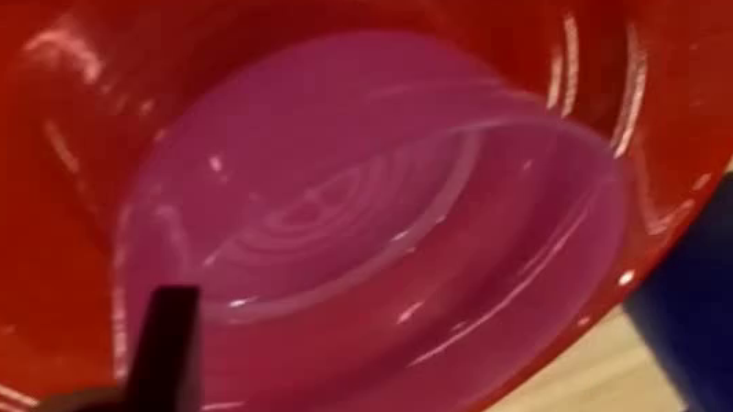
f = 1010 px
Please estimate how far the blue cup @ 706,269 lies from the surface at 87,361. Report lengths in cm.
19.3cm
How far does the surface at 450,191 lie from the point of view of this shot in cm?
25.3cm
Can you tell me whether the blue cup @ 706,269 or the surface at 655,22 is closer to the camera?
the surface at 655,22
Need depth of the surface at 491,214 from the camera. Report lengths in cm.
25.7cm
